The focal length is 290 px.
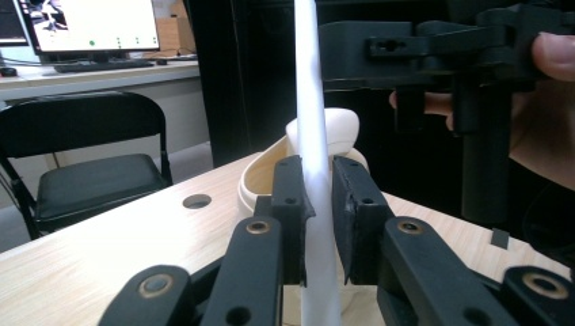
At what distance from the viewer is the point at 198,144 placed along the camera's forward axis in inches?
67.60

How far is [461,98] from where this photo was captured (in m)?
0.146

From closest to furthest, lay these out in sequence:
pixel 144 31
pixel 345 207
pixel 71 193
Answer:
pixel 345 207 < pixel 71 193 < pixel 144 31

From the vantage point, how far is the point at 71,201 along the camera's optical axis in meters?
0.914

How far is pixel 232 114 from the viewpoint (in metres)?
1.493

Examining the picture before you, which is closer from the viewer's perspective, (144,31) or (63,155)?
(63,155)

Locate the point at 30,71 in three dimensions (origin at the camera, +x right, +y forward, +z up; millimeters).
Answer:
(-1142, 1302, 407)

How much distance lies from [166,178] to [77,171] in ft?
1.113

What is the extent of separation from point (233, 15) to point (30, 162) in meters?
1.032

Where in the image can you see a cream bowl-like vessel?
(267, 169)

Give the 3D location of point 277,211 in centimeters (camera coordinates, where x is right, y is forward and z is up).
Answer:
(-0.2, 7.6, -1.3)

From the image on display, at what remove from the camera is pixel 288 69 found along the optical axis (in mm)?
1272

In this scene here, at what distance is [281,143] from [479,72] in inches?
8.60

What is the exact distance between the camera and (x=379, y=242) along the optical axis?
0.078 meters

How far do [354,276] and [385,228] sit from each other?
0.019 metres

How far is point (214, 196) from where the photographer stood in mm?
537

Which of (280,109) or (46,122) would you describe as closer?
(46,122)

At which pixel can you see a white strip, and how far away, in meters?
(312, 136), 0.116 meters

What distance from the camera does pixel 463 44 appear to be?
4.57 inches
